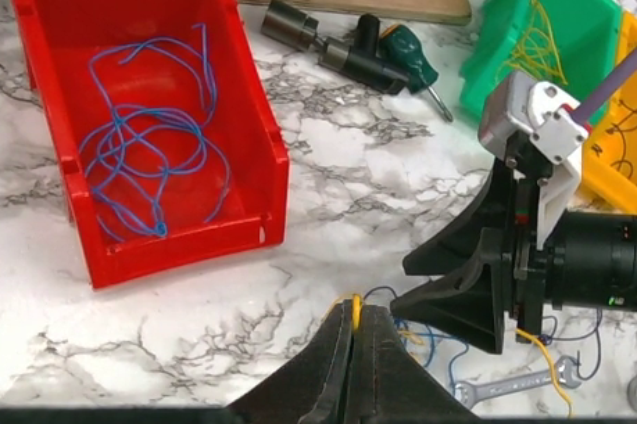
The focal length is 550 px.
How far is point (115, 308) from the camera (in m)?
0.336
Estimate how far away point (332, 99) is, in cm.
45.2
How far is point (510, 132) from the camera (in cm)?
24.8
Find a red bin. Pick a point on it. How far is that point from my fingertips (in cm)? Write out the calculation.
Where the fingertips would meet: at (362, 319), depth ≈ 14.9 cm
Red bin: at (250, 93), depth ≈ 33.1 cm
Forward = object depth − fingertip depth = 33.1 − 14.9 = 18.2 cm
Right of the fingertips ≈ -7.6 cm
Down from the fingertips ≈ -11.5 cm
Straight-line distance = √(forward² + right² + down²) = √(18.2² + (-7.6)² + (-11.5)²) = 22.8 cm
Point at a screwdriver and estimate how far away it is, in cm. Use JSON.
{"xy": [403, 50], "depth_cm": 46.4}
